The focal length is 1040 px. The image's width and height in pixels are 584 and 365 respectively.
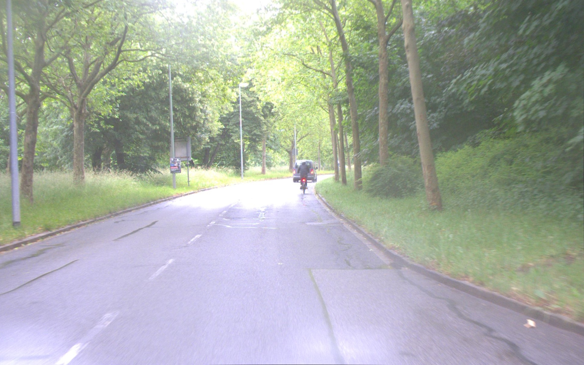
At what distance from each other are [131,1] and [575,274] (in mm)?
27321

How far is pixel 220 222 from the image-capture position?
2819cm

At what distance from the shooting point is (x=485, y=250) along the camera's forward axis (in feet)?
47.1

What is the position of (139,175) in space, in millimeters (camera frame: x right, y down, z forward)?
(-9593, -447, 65760)

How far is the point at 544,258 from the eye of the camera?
12.7 meters

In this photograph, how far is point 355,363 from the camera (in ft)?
26.9

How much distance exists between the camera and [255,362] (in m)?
8.22

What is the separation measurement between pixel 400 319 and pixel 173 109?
178 ft

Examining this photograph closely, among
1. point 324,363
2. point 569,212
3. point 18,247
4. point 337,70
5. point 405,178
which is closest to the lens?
point 324,363

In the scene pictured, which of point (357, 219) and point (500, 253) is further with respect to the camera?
point (357, 219)

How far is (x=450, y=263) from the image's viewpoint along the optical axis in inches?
540

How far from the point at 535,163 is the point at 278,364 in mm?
14542

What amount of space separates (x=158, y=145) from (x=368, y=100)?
69.7 ft

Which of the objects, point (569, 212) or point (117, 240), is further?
point (117, 240)

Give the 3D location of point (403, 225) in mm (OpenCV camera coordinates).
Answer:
(2252, 865, 21147)

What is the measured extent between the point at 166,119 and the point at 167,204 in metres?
19.0

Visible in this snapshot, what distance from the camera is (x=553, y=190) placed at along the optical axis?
65.0ft

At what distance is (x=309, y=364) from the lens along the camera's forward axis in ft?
26.9

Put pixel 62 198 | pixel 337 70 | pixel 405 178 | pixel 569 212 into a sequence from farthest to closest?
pixel 337 70
pixel 62 198
pixel 405 178
pixel 569 212

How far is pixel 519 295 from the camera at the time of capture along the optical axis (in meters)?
10.9

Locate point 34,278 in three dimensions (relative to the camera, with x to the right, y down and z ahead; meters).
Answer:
(-3.72, 1.38, 15.08)

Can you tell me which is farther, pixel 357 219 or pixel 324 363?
pixel 357 219

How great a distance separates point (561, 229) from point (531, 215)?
13.4 ft
